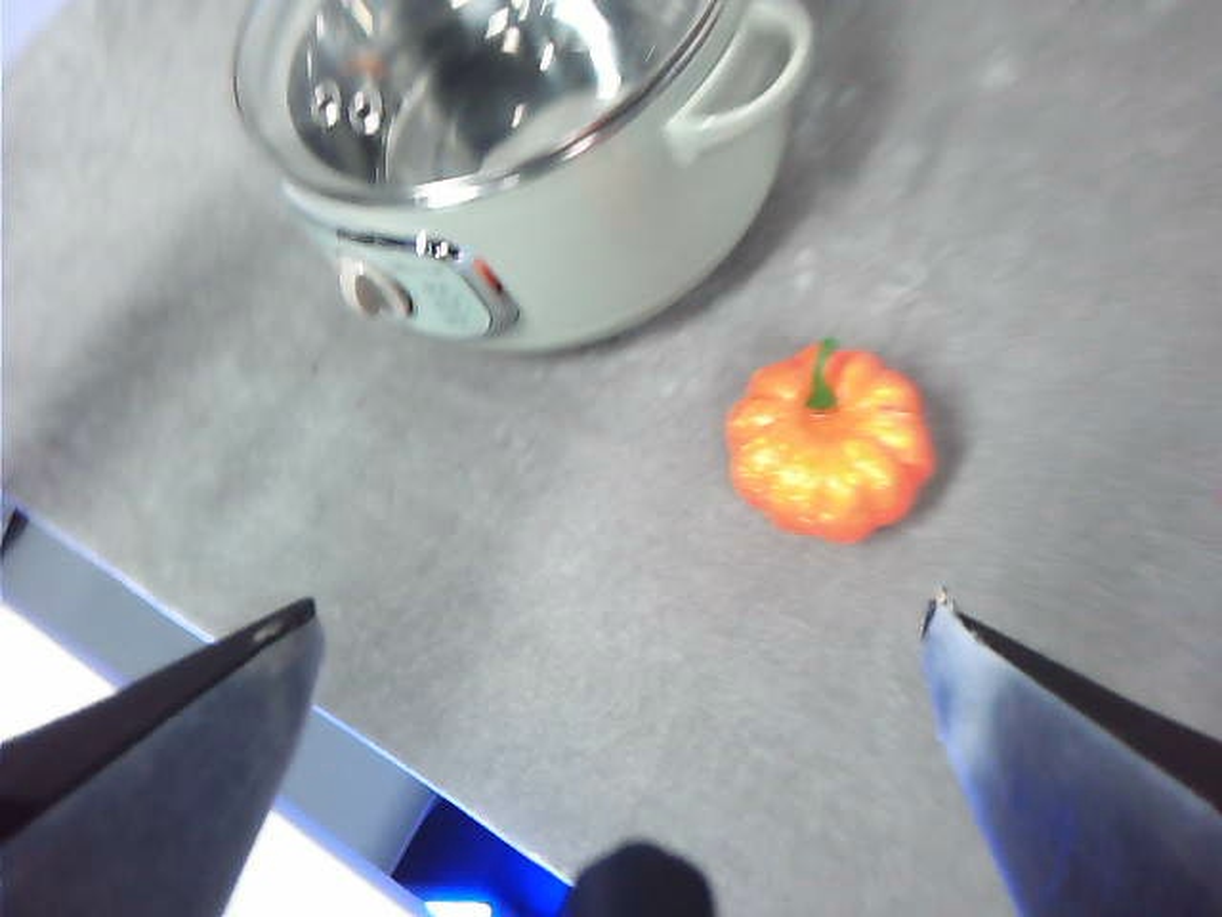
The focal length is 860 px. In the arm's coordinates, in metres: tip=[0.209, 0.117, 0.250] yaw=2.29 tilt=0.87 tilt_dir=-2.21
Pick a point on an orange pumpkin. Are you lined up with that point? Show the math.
Orange pumpkin: pixel (829, 444)
Spot straight below the gripper: (768, 790)
Offset right in the image ≈ 0.037 m
Offset up in the image ≈ 0.120 m
Image right, in the arm's axes = (cos(yaw), sin(yaw)) = (cos(2.29), sin(2.29)) = (-0.659, 0.752)
Image up, in the arm's axes = (-sin(yaw), cos(yaw)) = (-0.752, -0.659)
Move = offset right × image right + offset up × image up = 0.037 × (-0.659, 0.752) + 0.120 × (-0.752, -0.659) = (-0.115, -0.051) m
New position = tip + move = (0.209, 0.117) + (-0.115, -0.051) = (0.094, 0.066) m
Length of the move = √((-0.115)² + (-0.051)²) = 0.126 m
Lined up (within 0.02 m)? 0.126 ≥ 0.02, so no
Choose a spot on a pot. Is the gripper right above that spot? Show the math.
Pot: pixel (520, 172)
Spot straight below the gripper: (768, 790)
Offset right in the image ≈ -0.066 m
Offset up in the image ≈ 0.204 m
Image right, in the arm's axes = (cos(yaw), sin(yaw)) = (cos(2.29), sin(2.29)) = (-0.659, 0.752)
Image up, in the arm's axes = (-sin(yaw), cos(yaw)) = (-0.752, -0.659)
Move = offset right × image right + offset up × image up = -0.066 × (-0.659, 0.752) + 0.204 × (-0.752, -0.659) = (-0.110, -0.184) m
New position = tip + move = (0.209, 0.117) + (-0.110, -0.184) = (0.099, -0.067) m
Length of the move = √((-0.110)² + (-0.184)²) = 0.214 m
Lined up (within 0.02 m)? 0.214 ≥ 0.02, so no
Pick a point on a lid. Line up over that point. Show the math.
Lid: pixel (430, 104)
Spot straight below the gripper: (768, 790)
Offset right in the image ≈ -0.160 m
Offset up in the image ≈ 0.359 m
Image right, in the arm's axes = (cos(yaw), sin(yaw)) = (cos(2.29), sin(2.29)) = (-0.659, 0.752)
Image up, in the arm's axes = (-sin(yaw), cos(yaw)) = (-0.752, -0.659)
Move = offset right × image right + offset up × image up = -0.160 × (-0.659, 0.752) + 0.359 × (-0.752, -0.659) = (-0.165, -0.357) m
New position = tip + move = (0.209, 0.117) + (-0.165, -0.357) = (0.044, -0.240) m
Length of the move = √((-0.165)² + (-0.357)²) = 0.393 m
Lined up already (within 0.02 m)? 0.393 ≥ 0.02, so no
